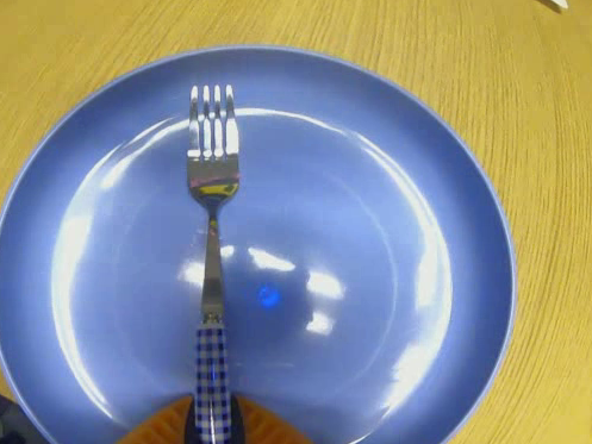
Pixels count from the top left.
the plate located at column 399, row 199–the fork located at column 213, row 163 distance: 7.6 centimeters
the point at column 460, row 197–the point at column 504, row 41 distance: 17.0 centimeters
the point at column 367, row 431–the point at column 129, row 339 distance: 10.4 centimeters
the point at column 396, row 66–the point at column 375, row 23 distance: 3.8 centimeters
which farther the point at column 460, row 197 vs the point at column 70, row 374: The point at column 460, row 197
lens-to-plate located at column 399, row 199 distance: 15.4 centimeters
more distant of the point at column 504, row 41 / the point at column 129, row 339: The point at column 504, row 41
